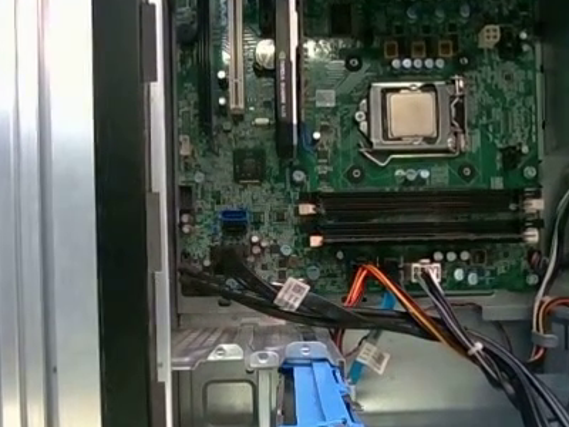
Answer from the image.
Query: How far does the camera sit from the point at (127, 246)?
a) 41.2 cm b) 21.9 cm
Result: b
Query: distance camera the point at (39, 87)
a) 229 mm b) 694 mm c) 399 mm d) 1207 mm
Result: c
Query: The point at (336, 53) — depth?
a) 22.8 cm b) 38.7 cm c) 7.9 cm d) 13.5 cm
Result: b
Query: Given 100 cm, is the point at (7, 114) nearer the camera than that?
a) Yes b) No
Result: a
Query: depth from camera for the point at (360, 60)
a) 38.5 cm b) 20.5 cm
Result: a
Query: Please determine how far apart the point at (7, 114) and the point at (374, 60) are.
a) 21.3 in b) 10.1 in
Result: b
